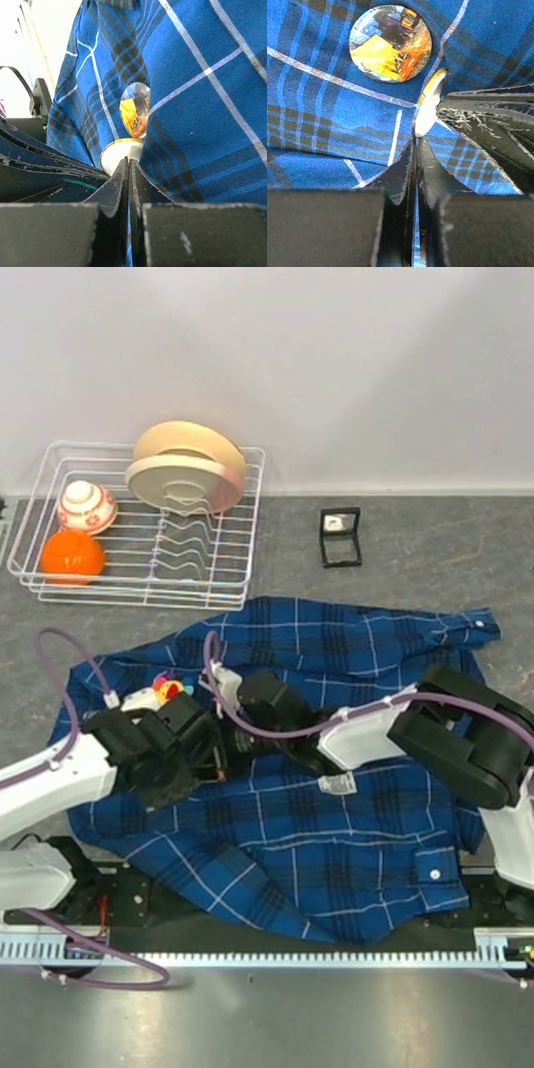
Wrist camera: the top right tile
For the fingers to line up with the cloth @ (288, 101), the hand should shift seven centimetres to the left.
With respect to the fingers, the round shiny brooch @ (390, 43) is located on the left.
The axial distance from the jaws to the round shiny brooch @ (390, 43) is three centimetres.
